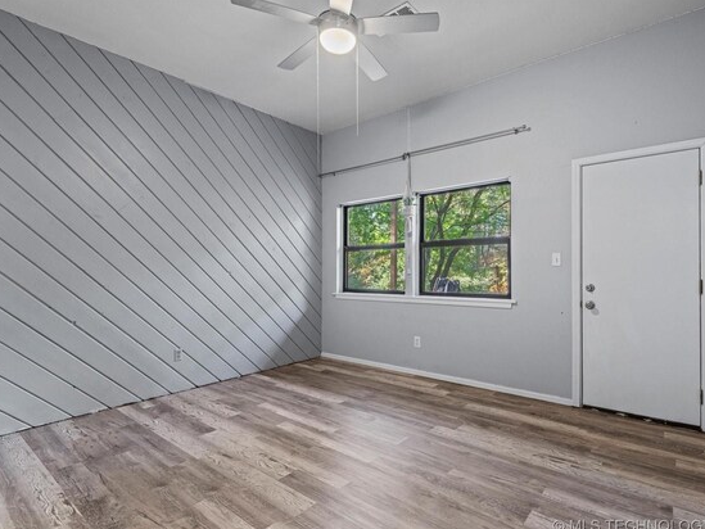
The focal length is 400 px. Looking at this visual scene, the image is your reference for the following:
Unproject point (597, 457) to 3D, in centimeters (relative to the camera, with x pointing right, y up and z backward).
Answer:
(143, -113, -222)

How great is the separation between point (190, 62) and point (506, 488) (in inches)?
151

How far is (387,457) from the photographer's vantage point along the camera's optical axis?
2.32 metres

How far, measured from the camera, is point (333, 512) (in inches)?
71.2

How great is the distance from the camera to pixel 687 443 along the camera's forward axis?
2.36 metres

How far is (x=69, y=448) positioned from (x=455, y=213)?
3.56 metres

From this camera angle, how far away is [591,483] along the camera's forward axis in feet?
6.43

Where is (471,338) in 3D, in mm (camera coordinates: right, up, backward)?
(1141, -702, -3694)

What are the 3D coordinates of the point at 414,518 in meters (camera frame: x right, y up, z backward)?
(0.28, -1.14, -1.75)

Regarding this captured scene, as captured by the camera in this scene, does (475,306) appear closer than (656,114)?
No

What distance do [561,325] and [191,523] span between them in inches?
112

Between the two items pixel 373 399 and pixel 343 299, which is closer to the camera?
pixel 373 399

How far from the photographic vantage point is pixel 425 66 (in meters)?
3.36

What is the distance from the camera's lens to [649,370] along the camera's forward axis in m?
2.73

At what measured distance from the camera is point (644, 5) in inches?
99.6

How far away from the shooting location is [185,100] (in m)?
3.80

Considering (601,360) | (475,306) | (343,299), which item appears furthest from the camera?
(343,299)

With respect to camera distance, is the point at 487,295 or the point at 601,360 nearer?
the point at 601,360

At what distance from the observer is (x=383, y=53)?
318 centimetres

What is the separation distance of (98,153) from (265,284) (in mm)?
1905

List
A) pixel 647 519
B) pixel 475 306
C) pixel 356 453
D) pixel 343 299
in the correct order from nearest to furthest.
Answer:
1. pixel 647 519
2. pixel 356 453
3. pixel 475 306
4. pixel 343 299

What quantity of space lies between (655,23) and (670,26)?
0.10 meters

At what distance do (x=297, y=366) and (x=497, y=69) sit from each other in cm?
363
